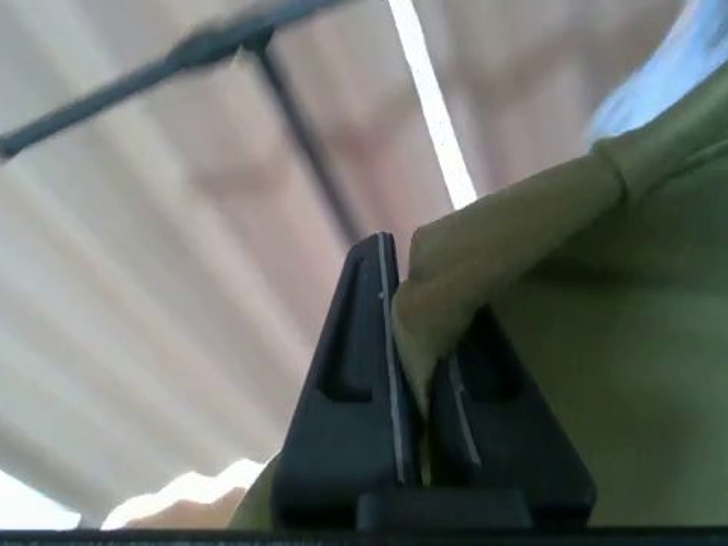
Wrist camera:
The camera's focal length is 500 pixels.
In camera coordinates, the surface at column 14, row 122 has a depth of 66.6 centimeters.
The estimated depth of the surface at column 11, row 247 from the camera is 80.7 centimeters.
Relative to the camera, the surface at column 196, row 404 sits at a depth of 110.6 centimeters.
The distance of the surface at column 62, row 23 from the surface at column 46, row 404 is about 85.7 centimeters.
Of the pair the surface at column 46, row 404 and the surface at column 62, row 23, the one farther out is the surface at column 46, row 404.
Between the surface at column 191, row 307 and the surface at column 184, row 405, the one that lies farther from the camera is the surface at column 184, row 405.
